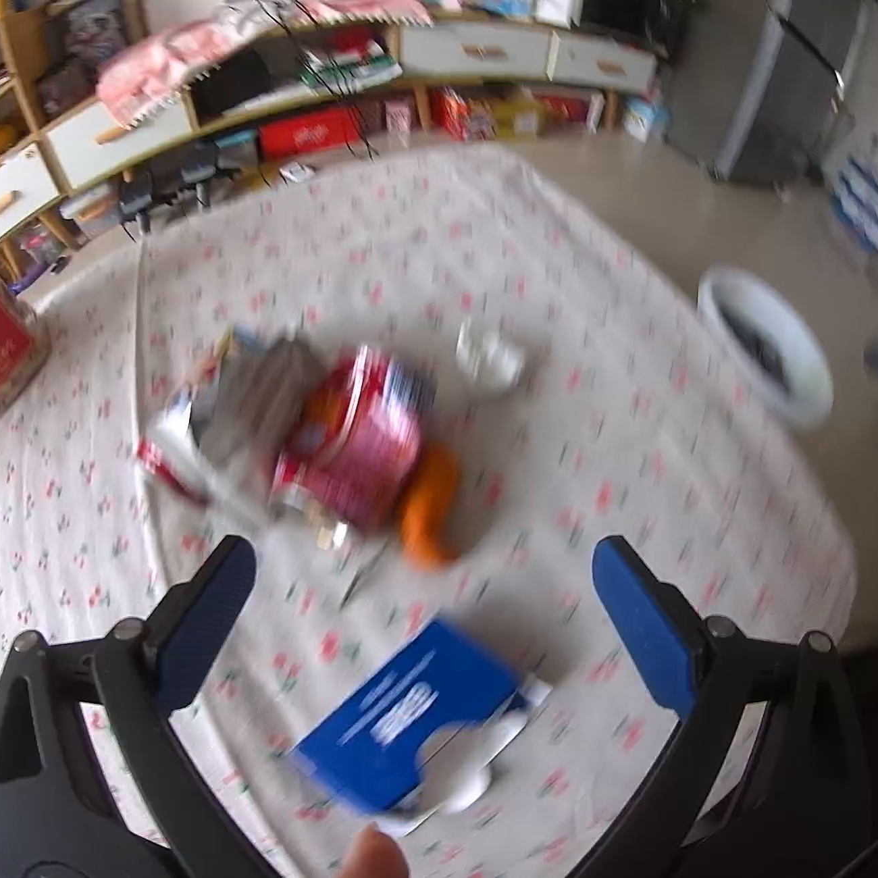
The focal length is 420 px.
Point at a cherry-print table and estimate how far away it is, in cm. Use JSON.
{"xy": [609, 284], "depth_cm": 28.4}
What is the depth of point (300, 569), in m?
0.188
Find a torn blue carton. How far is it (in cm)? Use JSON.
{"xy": [406, 716], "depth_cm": 13.8}
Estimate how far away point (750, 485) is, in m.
0.206
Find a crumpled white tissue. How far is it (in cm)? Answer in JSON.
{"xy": [491, 355], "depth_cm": 22.6}
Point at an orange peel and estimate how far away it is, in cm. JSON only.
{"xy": [433, 507], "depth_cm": 17.8}
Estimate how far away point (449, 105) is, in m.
0.945
